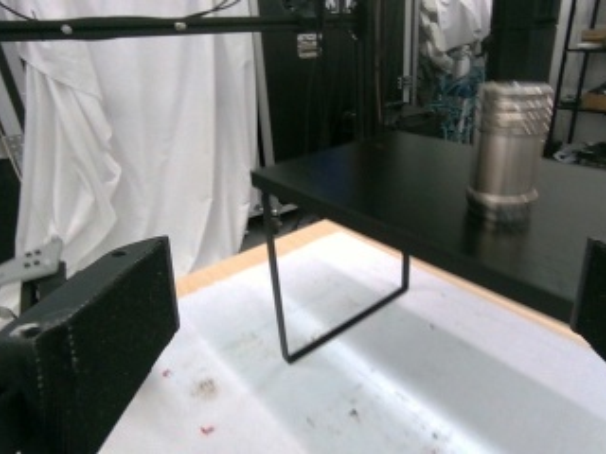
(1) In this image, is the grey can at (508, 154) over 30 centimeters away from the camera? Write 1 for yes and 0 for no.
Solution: 0
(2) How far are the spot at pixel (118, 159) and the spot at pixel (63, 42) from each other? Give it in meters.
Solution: About 0.428 meters apart.
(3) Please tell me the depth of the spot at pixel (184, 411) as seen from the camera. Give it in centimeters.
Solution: Roughly 41.1 centimeters from the viewpoint.
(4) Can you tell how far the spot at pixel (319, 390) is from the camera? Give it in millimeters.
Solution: I'd estimate 418 millimeters.
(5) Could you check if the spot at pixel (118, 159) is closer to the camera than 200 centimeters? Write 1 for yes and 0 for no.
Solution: 1
